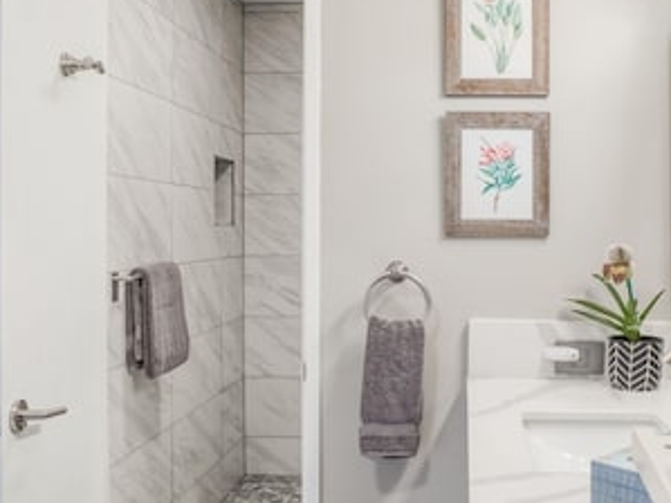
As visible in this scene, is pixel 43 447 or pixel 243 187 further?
pixel 243 187

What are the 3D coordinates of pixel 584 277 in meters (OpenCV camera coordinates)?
(0.66, 0.07, 1.86)

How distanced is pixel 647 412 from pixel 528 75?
90 centimetres

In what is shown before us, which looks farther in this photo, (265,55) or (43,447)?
(265,55)

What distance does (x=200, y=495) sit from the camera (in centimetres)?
290

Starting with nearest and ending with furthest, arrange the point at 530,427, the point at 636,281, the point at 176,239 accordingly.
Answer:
the point at 530,427
the point at 636,281
the point at 176,239

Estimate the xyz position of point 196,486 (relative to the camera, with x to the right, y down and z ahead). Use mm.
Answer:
(-523, 897, 2851)

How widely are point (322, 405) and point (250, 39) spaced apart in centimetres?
208

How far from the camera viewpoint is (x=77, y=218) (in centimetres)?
172

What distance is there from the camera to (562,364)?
1.83 metres

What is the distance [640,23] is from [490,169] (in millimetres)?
554

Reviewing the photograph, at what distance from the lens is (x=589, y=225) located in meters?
1.85

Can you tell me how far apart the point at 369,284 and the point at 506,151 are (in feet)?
1.67

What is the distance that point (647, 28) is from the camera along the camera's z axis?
1811mm

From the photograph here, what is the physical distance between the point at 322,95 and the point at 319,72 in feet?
0.20

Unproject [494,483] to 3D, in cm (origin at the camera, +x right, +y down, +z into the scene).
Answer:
(25, 37, 113)

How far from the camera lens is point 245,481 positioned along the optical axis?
3.36 meters

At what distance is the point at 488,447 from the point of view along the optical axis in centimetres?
132

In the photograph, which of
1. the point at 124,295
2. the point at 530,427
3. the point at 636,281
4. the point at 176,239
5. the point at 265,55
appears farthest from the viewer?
the point at 265,55

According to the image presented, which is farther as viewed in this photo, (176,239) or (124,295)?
(176,239)

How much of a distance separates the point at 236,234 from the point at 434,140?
5.42ft

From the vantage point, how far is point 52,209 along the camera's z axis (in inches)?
62.8

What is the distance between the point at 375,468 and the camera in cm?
195
